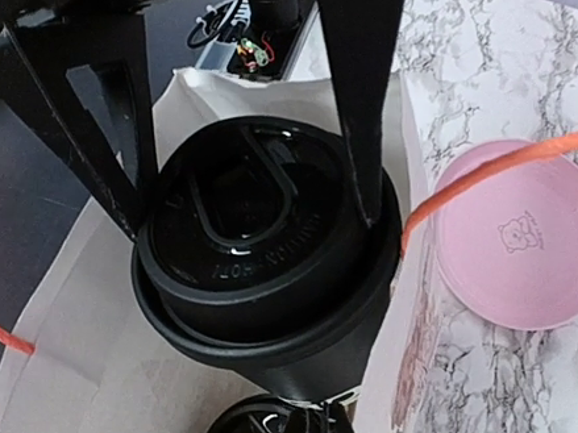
1. Distance of the spot at pixel 441,309 relative to the spot at pixel 77,270 (cm)? Tell me briefly.
Best guess: 32.4 centimeters.
2. Which has the larger distance to the camera, the spot at pixel 453,315 or the spot at pixel 173,284? Answer in a sentence.
The spot at pixel 453,315 is more distant.
3. I want to know how far the spot at pixel 237,296 is from the spot at pixel 173,284. Report lengths in cm. Answer in a sentence.
They're about 2.0 centimeters apart.
4. Seen from the camera, which is farther off, the spot at pixel 237,296 or the spot at pixel 77,270? Answer in a sentence.
It would be the spot at pixel 77,270.
5. quick q: the spot at pixel 441,309 under 20 centimeters from the cam? (yes/no)
no
6. Is the spot at pixel 32,349 located more distant from the camera compared to the spot at pixel 119,171? (yes/no)
yes
7. dist the spot at pixel 119,171 to the spot at pixel 453,315 (cm)? Tell me briefly.
About 34.6 centimeters.
